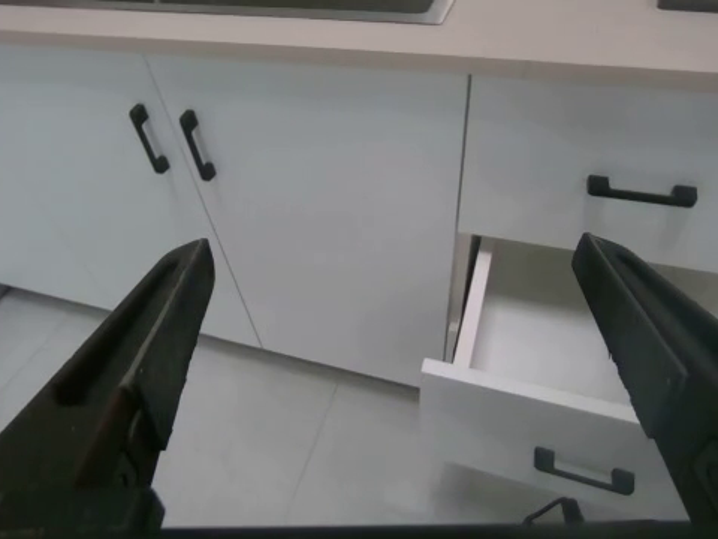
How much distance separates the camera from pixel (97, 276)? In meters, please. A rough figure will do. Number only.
1.00
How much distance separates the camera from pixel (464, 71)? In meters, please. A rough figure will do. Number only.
0.47
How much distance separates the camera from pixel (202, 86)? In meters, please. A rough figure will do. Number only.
0.59
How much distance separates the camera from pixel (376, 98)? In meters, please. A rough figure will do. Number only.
0.53
